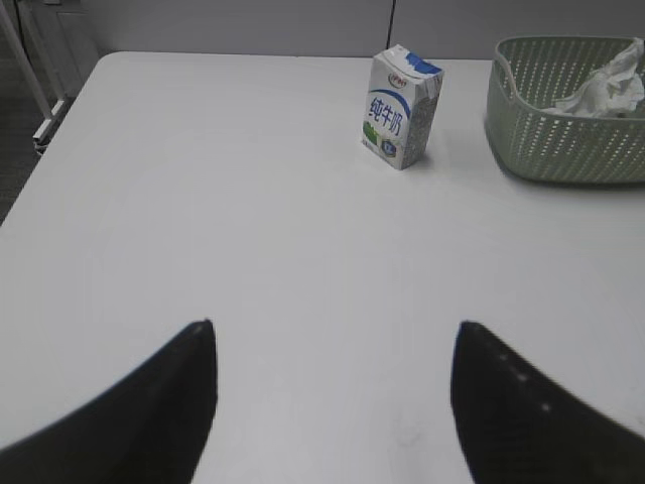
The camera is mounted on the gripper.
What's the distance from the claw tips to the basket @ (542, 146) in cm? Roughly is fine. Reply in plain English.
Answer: 43 cm away.
